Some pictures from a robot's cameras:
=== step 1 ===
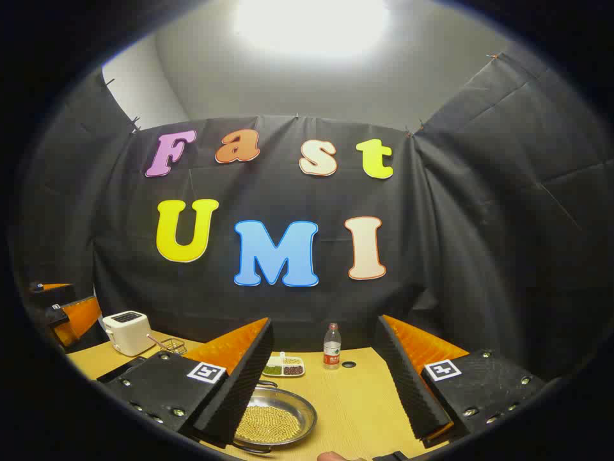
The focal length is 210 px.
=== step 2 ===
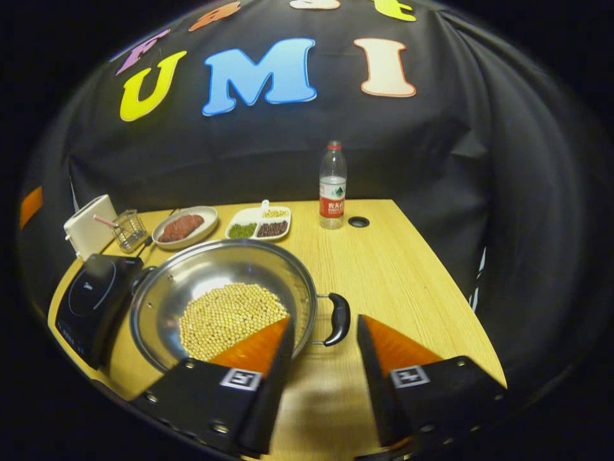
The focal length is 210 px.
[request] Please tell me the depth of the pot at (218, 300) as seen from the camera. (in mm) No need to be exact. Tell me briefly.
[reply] The pot at (218, 300) sits about 283 millimetres away.
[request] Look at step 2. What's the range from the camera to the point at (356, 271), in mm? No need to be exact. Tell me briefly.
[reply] I'd say 356 millimetres.
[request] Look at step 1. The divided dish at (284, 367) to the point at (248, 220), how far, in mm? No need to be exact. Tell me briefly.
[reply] About 683 millimetres.
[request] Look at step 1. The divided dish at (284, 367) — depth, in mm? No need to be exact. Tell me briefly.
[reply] I'd estimate 590 millimetres.
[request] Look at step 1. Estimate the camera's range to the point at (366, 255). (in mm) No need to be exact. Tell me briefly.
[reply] About 824 millimetres from the camera.
